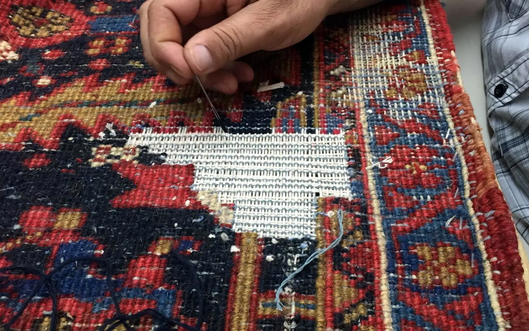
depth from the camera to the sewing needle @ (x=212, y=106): 0.290 m
